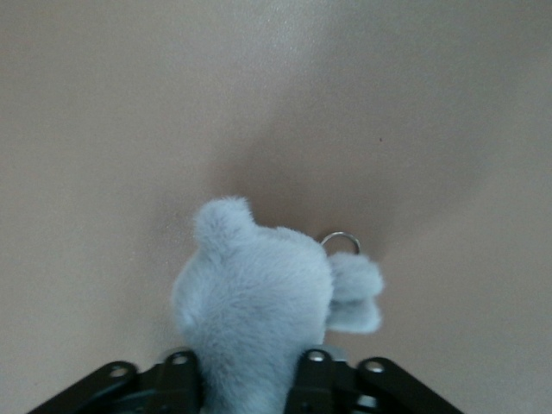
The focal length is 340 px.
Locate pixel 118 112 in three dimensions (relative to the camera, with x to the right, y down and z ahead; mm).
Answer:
(-82, -49, 170)

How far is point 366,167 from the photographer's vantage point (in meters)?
0.176

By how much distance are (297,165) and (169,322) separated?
119mm

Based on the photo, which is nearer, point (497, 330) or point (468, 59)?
point (468, 59)

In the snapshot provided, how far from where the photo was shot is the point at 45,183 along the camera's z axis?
0.179m

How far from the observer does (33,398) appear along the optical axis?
8.37 inches

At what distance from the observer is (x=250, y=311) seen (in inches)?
4.73

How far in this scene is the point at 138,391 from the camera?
0.349 ft

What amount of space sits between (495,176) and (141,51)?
19.3 centimetres

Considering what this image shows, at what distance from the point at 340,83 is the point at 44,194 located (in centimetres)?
16.9

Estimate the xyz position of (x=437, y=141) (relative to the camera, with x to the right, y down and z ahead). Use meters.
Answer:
(0.083, -0.035, 0.173)

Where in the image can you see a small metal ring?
(341, 240)

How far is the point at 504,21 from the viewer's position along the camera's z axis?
0.158m

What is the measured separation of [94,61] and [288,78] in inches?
3.79

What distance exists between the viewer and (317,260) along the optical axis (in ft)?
0.437

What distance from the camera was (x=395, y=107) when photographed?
0.551 feet

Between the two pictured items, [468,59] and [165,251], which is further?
[165,251]

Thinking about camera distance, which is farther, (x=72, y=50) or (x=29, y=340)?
(x=29, y=340)
